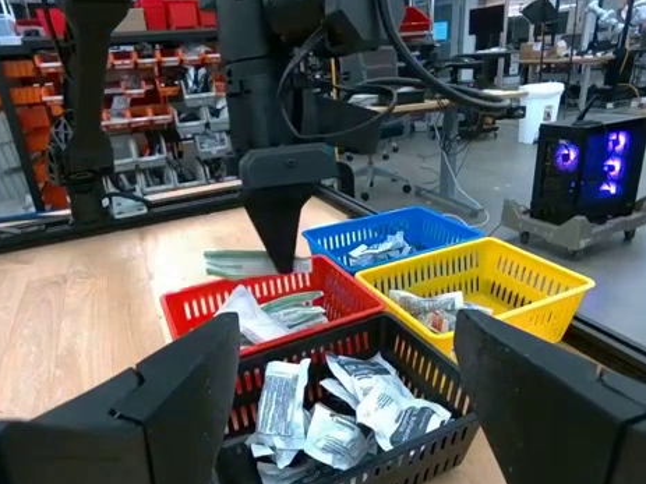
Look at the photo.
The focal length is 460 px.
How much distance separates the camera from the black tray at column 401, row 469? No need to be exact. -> ~0.24 m
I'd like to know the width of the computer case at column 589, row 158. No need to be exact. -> ~0.57 m
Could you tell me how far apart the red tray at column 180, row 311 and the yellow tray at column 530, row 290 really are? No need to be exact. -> ~0.30 m
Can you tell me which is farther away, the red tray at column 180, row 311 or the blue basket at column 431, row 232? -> the blue basket
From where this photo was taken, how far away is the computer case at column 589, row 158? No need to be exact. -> ~2.16 m
